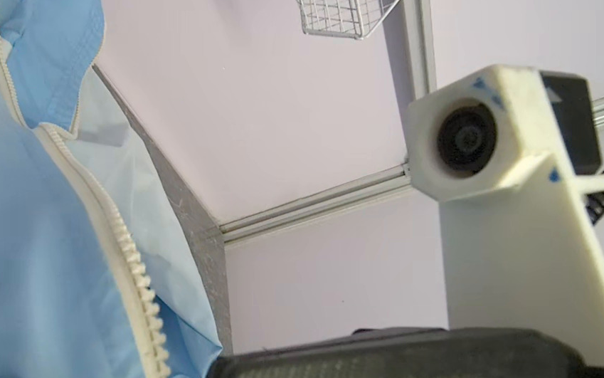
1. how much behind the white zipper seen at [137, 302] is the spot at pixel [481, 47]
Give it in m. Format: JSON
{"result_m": 0.665}
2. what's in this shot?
A light blue garment with a white zipper is on the left, a white housing with a dark round part is on the right, and pale wall panels and a basket are behind them.
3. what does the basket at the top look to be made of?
It looks like white-coated metal wire.
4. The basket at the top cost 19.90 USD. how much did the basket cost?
The basket cost 19.90 USD.
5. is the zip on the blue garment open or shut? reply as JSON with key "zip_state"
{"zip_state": "open"}
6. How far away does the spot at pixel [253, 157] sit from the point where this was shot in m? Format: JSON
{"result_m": 0.832}
